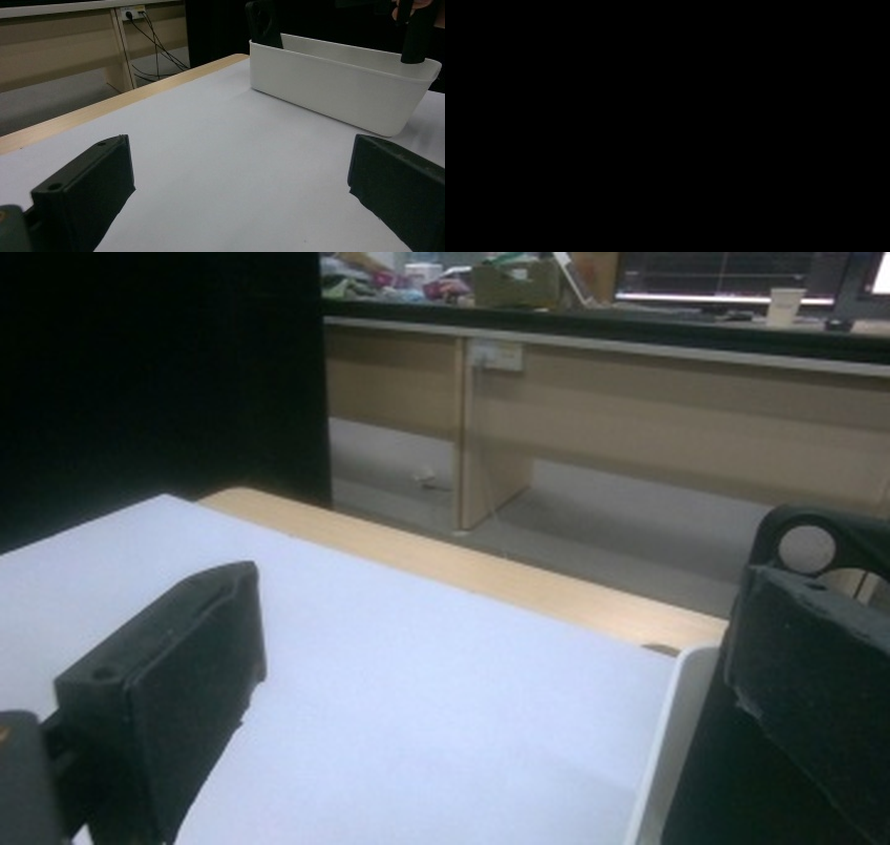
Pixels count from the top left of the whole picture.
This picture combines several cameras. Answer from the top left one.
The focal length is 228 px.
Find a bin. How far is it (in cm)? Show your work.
Position in the image: (336, 79)
Opposite edges: (250, 70), (420, 99)
Size in the image = √((420 − 250)² + (99 − 70)²) = 172 px
Physical size ≈ 25.8 cm
Depth = focal length × physical size ÷ size in the image = 228 × 25.8 ÷ 172 = 34.2 cm
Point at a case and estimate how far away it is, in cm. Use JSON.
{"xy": [262, 21], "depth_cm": 41.9}
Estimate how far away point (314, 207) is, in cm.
23.7
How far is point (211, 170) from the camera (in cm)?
28.1
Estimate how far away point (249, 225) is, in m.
0.221
